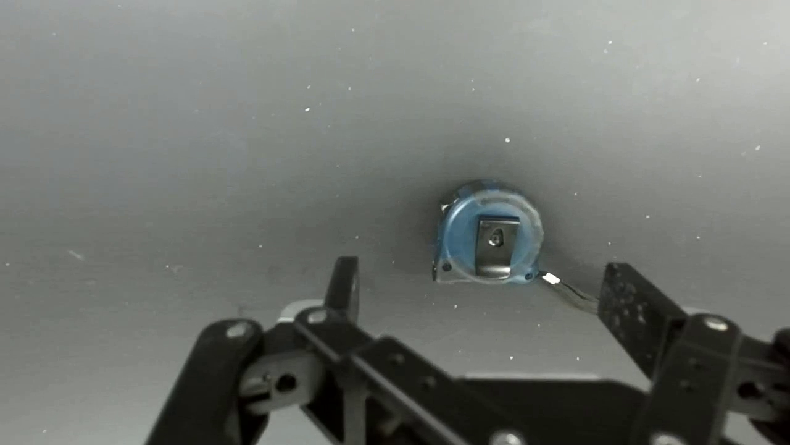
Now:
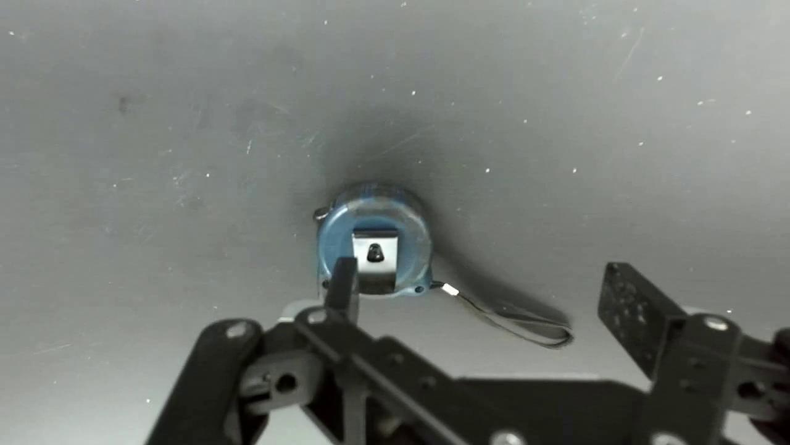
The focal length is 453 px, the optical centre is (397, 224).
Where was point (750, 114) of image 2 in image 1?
hidden
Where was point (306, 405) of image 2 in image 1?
on the gripper
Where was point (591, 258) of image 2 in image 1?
hidden
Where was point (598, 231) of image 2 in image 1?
hidden
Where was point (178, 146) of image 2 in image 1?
hidden
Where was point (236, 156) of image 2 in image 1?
hidden
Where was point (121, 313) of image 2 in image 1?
out of view
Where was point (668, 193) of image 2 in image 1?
hidden
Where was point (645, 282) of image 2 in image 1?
on the gripper
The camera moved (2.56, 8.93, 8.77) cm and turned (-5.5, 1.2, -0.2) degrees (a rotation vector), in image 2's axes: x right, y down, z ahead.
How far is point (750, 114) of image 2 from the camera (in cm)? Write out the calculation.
In image 1: hidden, so can't triangulate
Depth ≈ 22.2 cm
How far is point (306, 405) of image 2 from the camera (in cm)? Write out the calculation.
In image 1: it moves with the camera, so can't triangulate
Depth ≈ 11.5 cm
